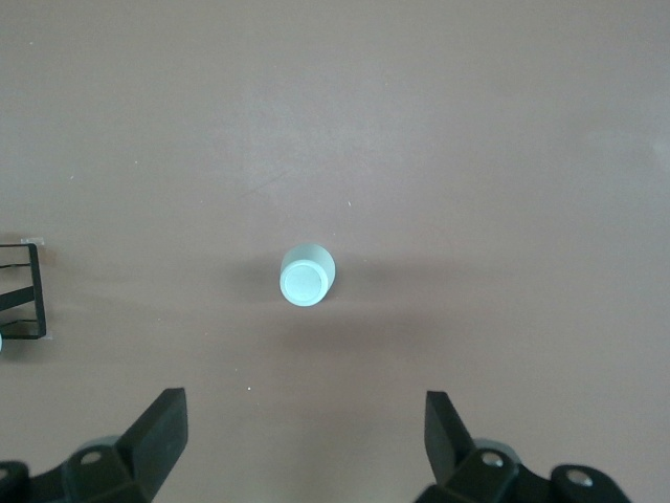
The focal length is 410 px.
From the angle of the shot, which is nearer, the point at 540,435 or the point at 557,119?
the point at 557,119

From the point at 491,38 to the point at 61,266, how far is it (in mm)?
646

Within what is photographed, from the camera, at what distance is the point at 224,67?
20.29 inches

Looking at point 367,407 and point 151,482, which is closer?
point 151,482

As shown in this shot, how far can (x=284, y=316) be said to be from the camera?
562 millimetres

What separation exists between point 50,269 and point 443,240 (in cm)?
53.7

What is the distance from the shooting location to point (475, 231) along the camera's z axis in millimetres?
549

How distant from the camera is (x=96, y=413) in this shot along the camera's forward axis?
1.898 feet

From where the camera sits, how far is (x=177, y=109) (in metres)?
0.522

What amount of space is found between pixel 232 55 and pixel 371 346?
1.403 ft

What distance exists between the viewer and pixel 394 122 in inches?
20.78

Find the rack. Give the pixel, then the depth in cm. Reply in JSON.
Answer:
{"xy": [26, 289], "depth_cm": 52.5}

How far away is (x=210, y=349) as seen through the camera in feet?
1.862

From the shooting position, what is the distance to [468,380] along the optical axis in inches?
22.79

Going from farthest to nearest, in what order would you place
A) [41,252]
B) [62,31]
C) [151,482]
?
1. [41,252]
2. [62,31]
3. [151,482]

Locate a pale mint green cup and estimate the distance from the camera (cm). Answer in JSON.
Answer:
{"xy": [306, 275], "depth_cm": 46.8}

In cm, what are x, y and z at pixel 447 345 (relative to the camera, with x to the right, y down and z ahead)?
(15.5, 13.0, 57.1)

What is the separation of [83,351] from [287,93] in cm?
45.4

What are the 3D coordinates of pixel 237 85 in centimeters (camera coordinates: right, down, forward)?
(-12.9, -21.6, 51.9)
